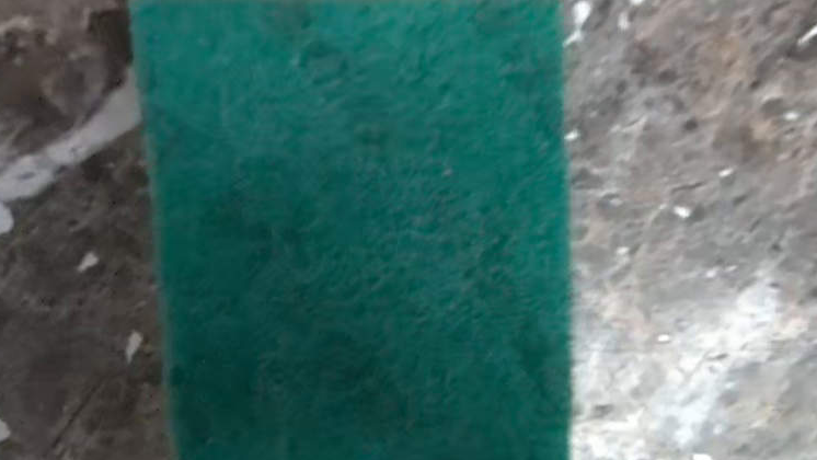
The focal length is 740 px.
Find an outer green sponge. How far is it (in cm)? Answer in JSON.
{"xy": [353, 126], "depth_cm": 11.9}
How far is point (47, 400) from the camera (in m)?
0.133
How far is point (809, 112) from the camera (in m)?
0.156
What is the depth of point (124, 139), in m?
0.131
